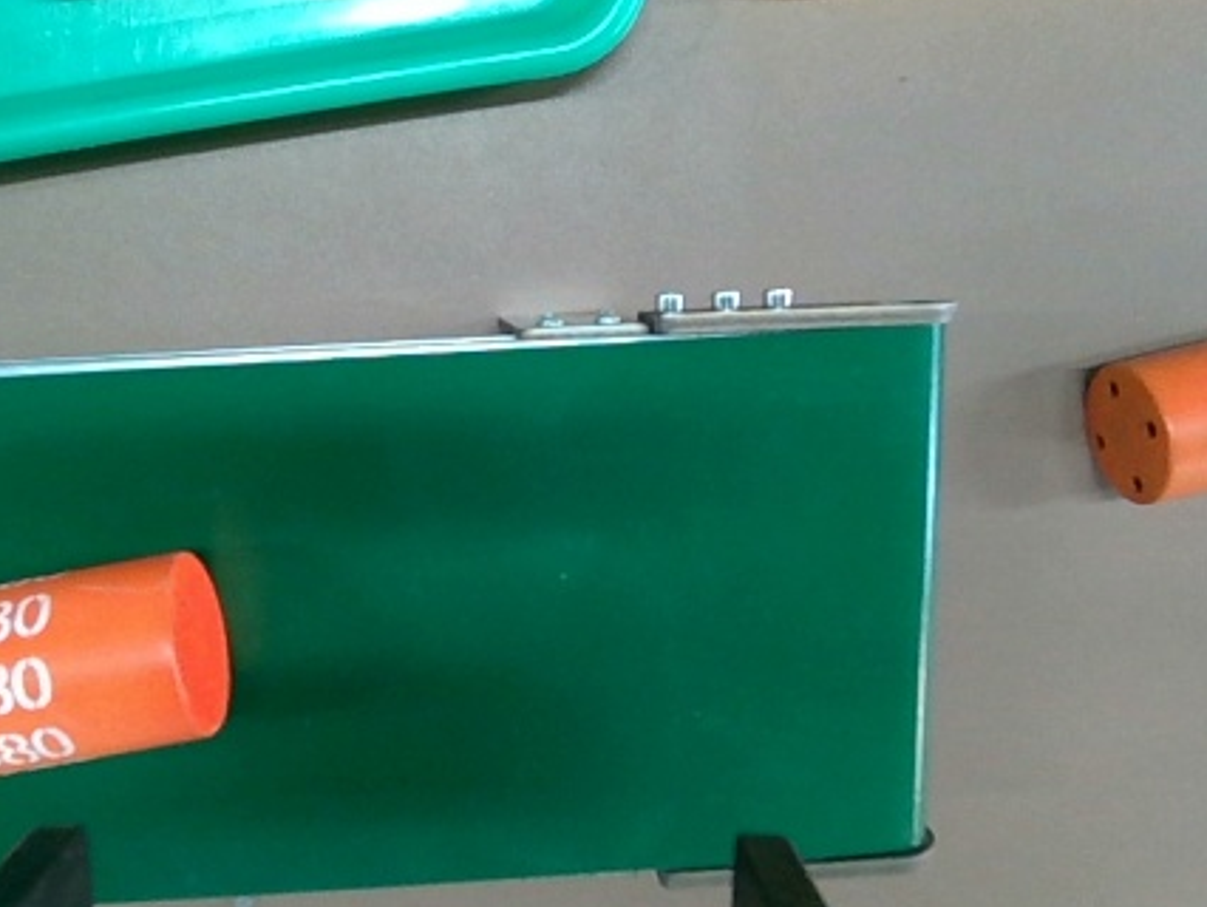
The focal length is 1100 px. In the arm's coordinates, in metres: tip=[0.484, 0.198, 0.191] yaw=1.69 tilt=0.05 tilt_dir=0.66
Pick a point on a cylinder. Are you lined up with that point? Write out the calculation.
Cylinder: at (29, 670)
Going straight down, the gripper lands at: (435, 614)
Error right in the picture ≈ -0.085 m
Error up in the picture ≈ 0.006 m (as if seen from straight overhead; perspective puts the point's pixel below the landing spot)
Picture right, in the arm's axes = (cos(yaw), sin(yaw)) = (cos(1.69), sin(1.69)) = (-0.119, 0.993)
Picture up, in the arm's axes = (-sin(yaw), cos(yaw)) = (-0.993, -0.119)
Move = error right · picture right + error up · picture up = -0.085 · (-0.119, 0.993) + 0.006 · (-0.993, -0.119) = (0.004, -0.085) m
Goal = tip + move = (0.484, 0.198) + (0.004, -0.085) = (0.488, 0.113) m
Distance to move = √(0.004² + (-0.085)²) = 0.085 m
Lined up (within 0.02 m)? 0.085 ≥ 0.02, so no
